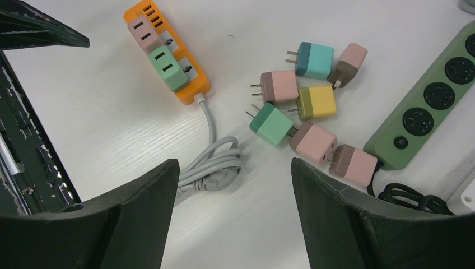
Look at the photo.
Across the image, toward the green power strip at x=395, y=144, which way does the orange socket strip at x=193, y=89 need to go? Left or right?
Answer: right
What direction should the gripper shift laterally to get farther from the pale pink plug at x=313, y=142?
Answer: left
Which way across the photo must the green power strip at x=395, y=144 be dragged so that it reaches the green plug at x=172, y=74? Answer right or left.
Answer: left
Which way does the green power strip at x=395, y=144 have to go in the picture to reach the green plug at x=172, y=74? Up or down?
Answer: up
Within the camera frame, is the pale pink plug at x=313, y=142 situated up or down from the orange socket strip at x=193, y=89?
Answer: down
